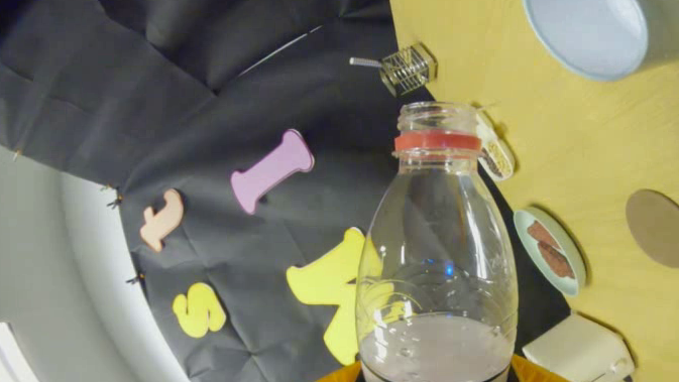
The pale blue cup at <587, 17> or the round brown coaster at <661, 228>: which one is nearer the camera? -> the pale blue cup
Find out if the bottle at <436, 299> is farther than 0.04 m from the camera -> yes
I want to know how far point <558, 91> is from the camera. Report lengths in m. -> 0.275 m
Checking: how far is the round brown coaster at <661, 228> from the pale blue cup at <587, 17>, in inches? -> 10.4 in
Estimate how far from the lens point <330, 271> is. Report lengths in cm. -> 83.1 cm
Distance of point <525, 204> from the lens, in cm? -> 52.7 cm
